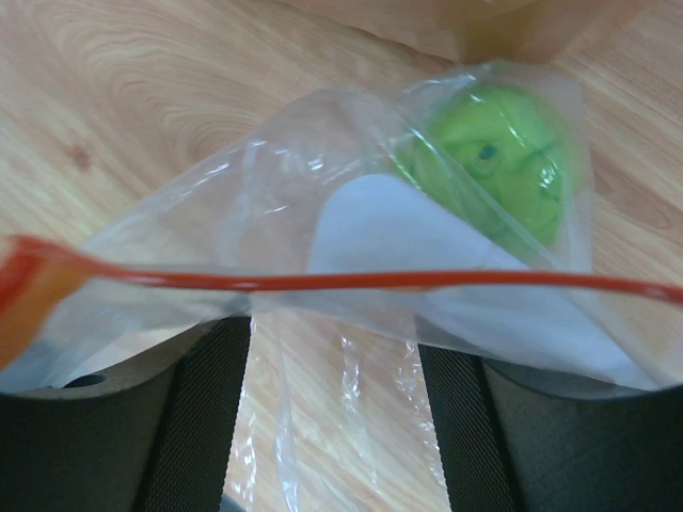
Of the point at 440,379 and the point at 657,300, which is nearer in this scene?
the point at 440,379

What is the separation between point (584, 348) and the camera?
18.4 cm

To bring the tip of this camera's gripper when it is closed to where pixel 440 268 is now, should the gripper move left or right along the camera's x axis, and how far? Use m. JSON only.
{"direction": "right", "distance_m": 0.048}

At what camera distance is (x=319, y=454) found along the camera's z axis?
0.755 ft

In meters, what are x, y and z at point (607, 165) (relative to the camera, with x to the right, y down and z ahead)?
(0.115, -0.038, 0.174)

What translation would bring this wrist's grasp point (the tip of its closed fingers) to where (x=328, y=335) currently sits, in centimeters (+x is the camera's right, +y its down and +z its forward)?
(-0.4, 2.2, 6.8)

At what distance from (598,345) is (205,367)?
0.171 m

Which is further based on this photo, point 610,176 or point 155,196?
point 155,196

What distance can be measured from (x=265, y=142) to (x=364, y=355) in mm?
120

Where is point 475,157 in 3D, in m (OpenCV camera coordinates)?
(0.060, -0.042, 0.178)

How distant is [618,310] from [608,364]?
2.5 cm

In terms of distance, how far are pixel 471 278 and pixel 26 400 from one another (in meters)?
0.173

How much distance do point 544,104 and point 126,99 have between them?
0.695ft

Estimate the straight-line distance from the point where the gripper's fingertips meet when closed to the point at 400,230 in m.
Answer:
0.060

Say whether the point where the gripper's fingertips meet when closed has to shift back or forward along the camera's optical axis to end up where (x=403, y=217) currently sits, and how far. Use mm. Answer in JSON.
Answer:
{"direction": "forward", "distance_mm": 40}

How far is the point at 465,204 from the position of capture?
185 millimetres

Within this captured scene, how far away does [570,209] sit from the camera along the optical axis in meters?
0.176

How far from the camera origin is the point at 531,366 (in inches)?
3.36

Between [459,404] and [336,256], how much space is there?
0.112m

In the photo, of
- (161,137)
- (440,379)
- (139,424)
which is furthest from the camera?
(161,137)

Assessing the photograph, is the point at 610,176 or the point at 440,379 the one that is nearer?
the point at 440,379

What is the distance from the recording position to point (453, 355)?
105 millimetres

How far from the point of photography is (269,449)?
0.781 ft

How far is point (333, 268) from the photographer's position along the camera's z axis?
0.202 meters

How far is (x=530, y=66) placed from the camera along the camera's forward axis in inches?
6.86

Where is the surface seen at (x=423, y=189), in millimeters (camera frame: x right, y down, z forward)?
(40, -30, 190)

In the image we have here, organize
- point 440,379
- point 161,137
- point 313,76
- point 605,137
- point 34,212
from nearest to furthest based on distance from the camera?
1. point 440,379
2. point 605,137
3. point 313,76
4. point 161,137
5. point 34,212
